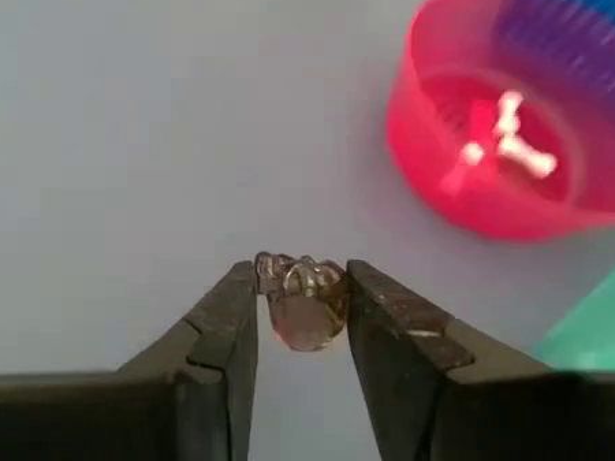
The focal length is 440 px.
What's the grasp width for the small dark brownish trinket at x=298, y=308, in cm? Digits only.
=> 1.7
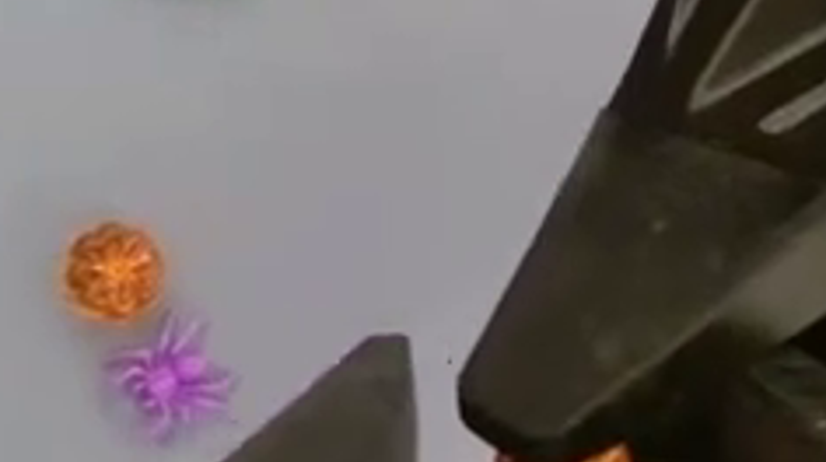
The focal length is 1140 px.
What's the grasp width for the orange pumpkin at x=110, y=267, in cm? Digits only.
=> 2.3
